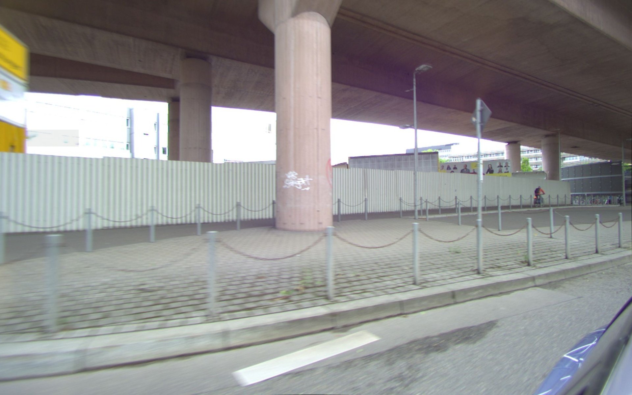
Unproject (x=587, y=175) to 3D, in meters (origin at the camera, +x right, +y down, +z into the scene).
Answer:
(47.09, -2.99, 55.80)

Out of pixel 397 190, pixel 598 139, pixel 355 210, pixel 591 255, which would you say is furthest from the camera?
pixel 598 139

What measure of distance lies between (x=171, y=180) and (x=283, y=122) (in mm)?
5592

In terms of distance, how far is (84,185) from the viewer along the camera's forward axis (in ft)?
38.1

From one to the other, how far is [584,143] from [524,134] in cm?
1384

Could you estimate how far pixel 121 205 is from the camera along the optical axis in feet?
40.1

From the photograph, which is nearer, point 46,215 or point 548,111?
point 46,215

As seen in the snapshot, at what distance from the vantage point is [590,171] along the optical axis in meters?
55.3

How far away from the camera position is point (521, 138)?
46198mm

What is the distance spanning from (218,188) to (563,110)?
45818mm

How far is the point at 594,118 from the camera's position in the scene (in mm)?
44887

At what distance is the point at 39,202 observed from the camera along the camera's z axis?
10.9 m

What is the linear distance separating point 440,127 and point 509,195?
13.8m

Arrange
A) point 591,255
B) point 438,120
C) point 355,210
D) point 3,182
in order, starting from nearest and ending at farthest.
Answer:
1. point 591,255
2. point 3,182
3. point 355,210
4. point 438,120

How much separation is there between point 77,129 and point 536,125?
63897 millimetres

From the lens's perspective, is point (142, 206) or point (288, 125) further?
point (142, 206)

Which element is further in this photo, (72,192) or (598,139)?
(598,139)

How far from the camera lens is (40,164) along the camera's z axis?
36.0 ft

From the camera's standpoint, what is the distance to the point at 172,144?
28.4 metres

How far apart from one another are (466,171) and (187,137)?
76.6ft

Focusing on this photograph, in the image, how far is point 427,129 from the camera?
4052 cm

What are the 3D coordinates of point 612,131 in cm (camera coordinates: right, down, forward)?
(4476, -886, 4866)

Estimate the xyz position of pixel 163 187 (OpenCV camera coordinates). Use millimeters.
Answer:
(-5904, -246, 13041)
